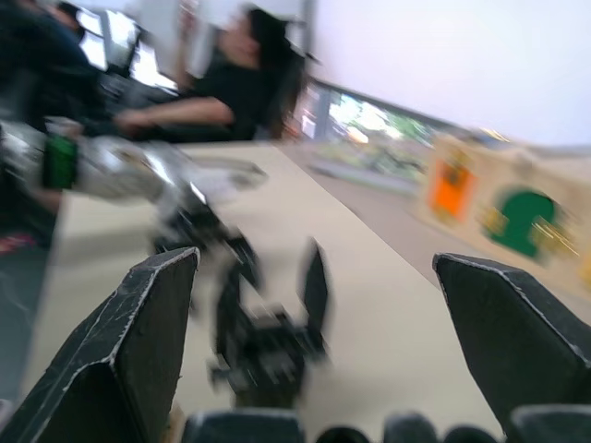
Prompt: What's the distance from my viewpoint to the surface at (x=368, y=209)?
Response: It's 0.560 metres away.

Prompt: Who's closer to the camera, the surface at (x=499, y=156) or the surface at (x=318, y=304)?
Response: That would be the surface at (x=318, y=304).

Prompt: Is the surface at (x=528, y=175) located more distant from the camera compared to the surface at (x=254, y=400)? (yes/no)
Response: Yes.

Prompt: how far away is the surface at (x=102, y=337) from the camera in this shot
Response: It's 0.061 metres away.

